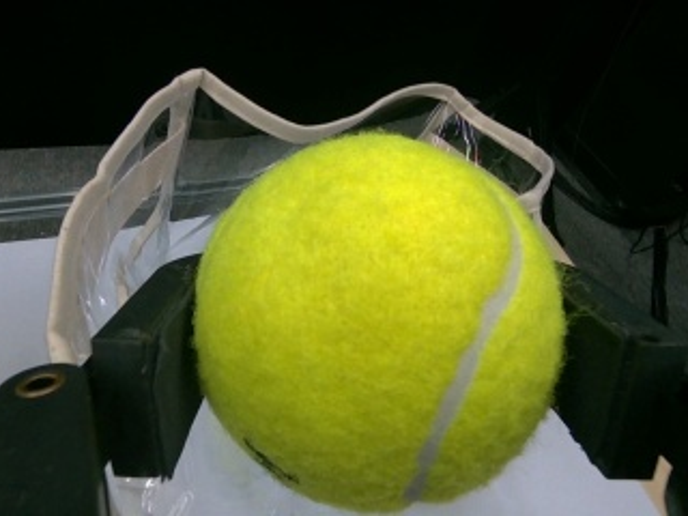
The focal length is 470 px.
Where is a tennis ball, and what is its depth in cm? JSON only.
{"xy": [379, 317], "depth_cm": 4.9}
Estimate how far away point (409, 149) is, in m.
0.06
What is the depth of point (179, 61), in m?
1.12
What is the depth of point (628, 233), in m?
1.46
